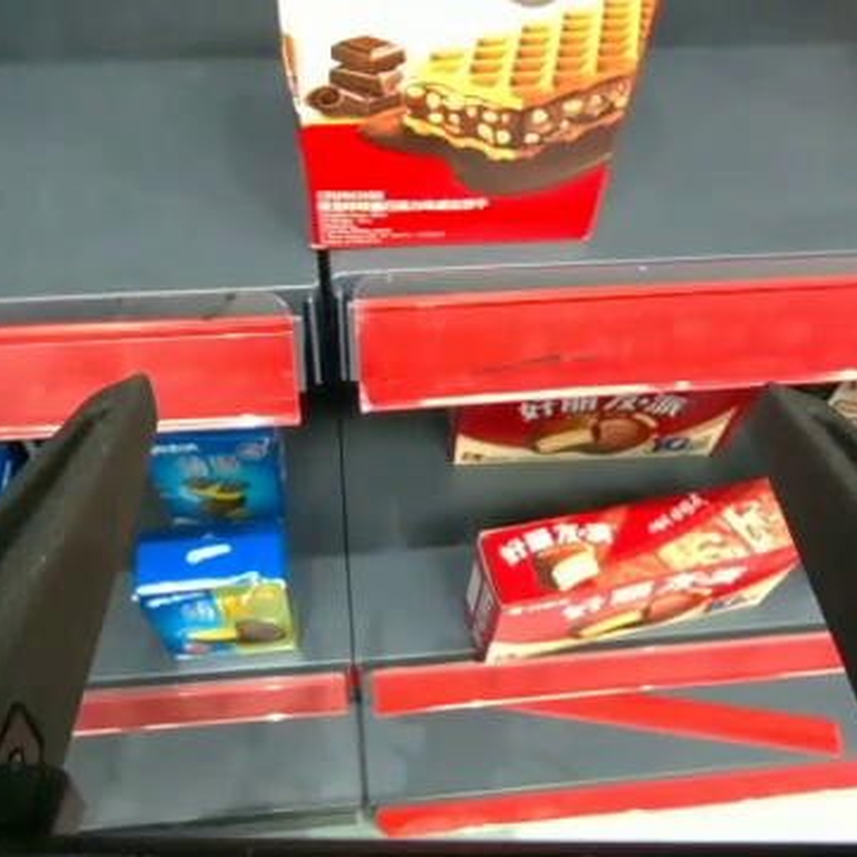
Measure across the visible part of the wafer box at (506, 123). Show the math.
Physical size ≈ 9.5 cm
Opposite edges: (298, 123), (622, 123)
Size in pixels = 622 - 298 = 324 px
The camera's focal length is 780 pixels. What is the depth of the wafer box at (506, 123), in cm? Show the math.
Depth = focal length · physical size / size in pixels = 780 · 9.5 / 324 = 22.9 cm
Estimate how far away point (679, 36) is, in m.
0.34
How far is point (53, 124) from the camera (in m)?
0.32
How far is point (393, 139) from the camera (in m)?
0.23
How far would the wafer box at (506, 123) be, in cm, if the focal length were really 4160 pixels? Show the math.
Depth = focal length · physical size / size in pixels = 4160 · 9.5 / 324 = 122.0 cm
